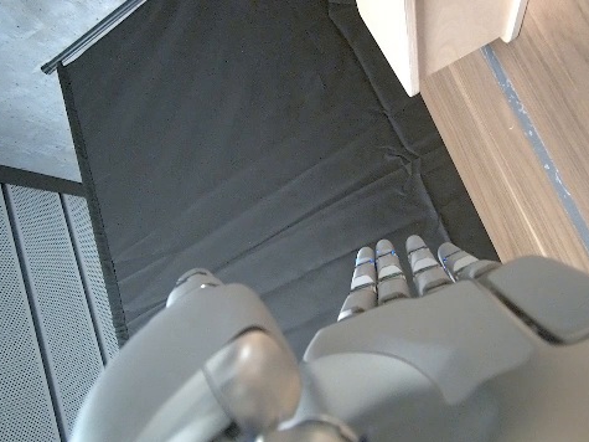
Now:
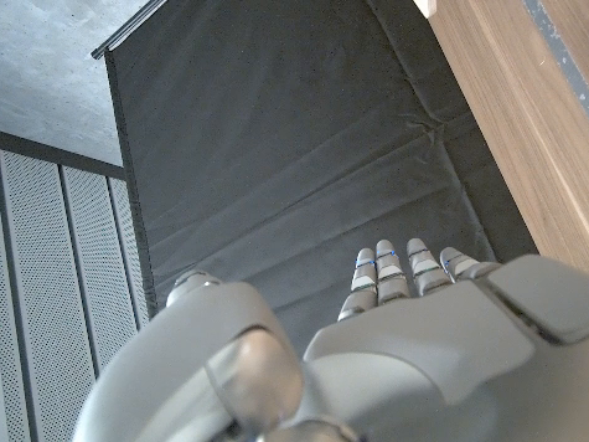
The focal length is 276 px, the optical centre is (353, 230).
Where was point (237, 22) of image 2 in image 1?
[209, 44]
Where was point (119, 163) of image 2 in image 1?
[75, 178]
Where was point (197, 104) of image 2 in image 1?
[168, 129]
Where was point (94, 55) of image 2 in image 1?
[45, 69]
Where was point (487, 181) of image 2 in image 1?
[462, 213]
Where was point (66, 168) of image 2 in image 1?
[11, 186]
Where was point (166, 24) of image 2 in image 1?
[129, 40]
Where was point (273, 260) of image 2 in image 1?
[256, 291]
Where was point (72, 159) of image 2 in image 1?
[18, 176]
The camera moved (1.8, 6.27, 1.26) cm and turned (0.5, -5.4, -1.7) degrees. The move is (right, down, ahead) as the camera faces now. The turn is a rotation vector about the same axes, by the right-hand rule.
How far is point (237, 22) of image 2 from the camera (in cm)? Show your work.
Match in image 1: (209, 44)
Lens distortion: small, but non-square pixels can throw off triangulation
Depth by eye ≈ 71.7 cm
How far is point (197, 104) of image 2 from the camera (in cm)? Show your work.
Match in image 1: (168, 129)
Lens distortion: small, but non-square pixels can throw off triangulation
Depth by eye ≈ 72.1 cm
